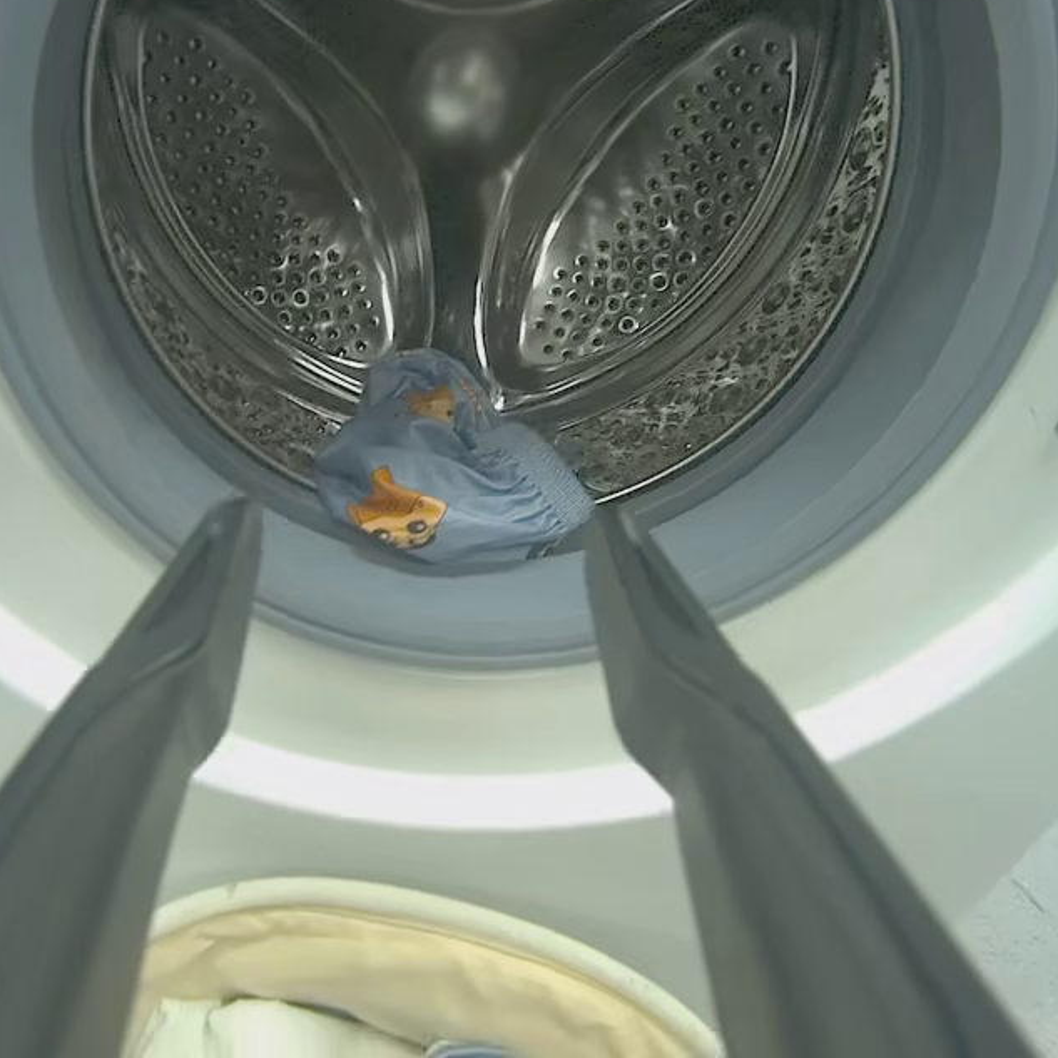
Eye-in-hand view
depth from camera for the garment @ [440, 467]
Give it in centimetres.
Maybe 37.0 centimetres.
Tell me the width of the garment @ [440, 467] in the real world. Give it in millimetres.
114 millimetres wide.
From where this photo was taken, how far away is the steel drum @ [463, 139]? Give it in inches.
23.0 inches from the camera.
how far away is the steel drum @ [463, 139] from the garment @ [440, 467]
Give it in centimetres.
Just about 30.8 centimetres.
